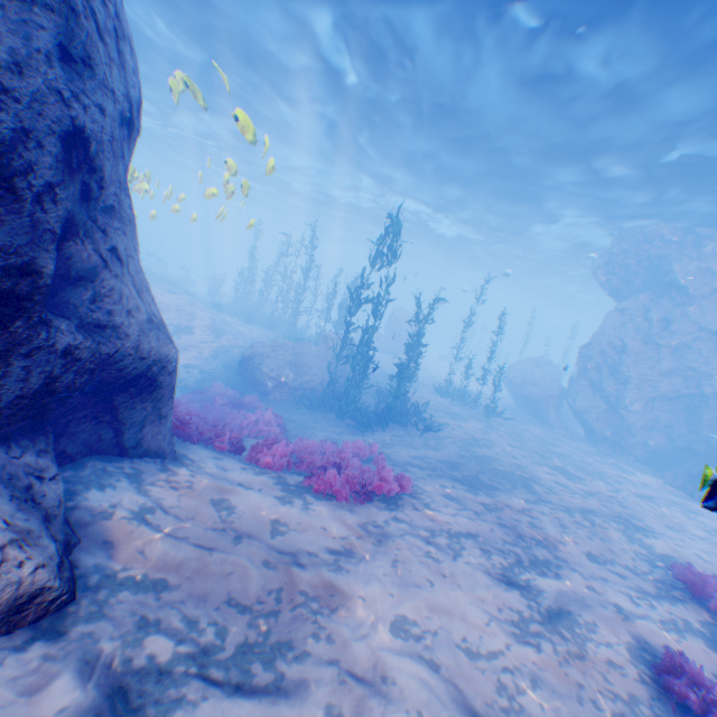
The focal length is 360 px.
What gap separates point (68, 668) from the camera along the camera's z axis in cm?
282

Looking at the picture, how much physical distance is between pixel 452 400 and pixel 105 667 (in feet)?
62.5

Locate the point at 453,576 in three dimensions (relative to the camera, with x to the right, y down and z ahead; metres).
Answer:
(1.44, 3.32, 5.46)

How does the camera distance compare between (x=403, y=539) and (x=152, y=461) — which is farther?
(x=403, y=539)

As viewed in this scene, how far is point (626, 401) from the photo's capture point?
18.4 metres

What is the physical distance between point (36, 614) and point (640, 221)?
90.0 ft

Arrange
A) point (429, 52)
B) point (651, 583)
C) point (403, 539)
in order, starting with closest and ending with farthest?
point (403, 539) → point (651, 583) → point (429, 52)

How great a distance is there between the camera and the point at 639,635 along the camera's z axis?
17.7 feet

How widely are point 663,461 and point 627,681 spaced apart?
18.2m

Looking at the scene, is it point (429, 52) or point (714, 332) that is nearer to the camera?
point (429, 52)

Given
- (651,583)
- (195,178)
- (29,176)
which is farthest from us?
(195,178)

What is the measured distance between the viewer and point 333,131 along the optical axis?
68.3 feet

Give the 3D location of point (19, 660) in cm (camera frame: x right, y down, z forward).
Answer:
(-257, 229, 272)

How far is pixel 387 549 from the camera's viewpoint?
5.64m

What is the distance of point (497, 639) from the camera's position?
4.54 m

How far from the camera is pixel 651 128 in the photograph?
13.1m

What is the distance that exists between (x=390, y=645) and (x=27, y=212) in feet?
18.4

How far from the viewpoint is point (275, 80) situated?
17.3 meters

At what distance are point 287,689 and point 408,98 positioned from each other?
752 inches

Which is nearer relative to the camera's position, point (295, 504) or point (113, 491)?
point (113, 491)

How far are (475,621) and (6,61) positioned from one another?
745 cm

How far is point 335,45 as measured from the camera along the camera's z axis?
1371 cm

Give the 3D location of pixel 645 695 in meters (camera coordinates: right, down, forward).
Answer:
(3.50, 4.10, 4.36)
